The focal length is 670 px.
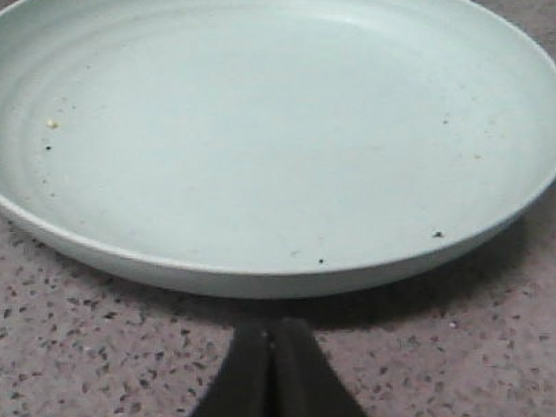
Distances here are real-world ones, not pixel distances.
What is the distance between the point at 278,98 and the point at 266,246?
0.270 feet

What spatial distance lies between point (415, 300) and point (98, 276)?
0.089 meters

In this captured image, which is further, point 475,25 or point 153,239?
point 475,25

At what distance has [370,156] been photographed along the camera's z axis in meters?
0.234

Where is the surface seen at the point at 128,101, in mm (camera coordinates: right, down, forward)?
(-56, -40, 253)

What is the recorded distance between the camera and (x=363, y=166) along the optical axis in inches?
9.00

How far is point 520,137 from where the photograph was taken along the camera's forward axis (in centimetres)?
22.8

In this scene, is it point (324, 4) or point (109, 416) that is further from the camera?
point (324, 4)

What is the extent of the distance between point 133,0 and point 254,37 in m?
0.055

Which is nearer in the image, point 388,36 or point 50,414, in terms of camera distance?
point 50,414

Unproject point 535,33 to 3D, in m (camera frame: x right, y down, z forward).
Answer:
(0.122, -0.083, 0.319)

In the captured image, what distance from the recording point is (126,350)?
172mm

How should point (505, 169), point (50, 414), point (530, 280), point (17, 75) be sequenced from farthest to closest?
point (17, 75)
point (505, 169)
point (530, 280)
point (50, 414)

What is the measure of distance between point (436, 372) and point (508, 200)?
60mm

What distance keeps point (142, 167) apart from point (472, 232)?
11.0 cm

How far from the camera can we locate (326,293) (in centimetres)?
17.1

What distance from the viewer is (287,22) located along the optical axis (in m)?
0.304

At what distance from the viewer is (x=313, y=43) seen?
0.292 metres

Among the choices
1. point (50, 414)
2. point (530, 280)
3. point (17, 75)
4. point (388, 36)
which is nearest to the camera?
point (50, 414)

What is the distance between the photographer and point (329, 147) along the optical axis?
0.237 meters

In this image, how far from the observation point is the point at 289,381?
0.092 m

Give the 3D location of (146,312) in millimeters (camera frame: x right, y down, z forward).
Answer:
(-35, 28, 181)
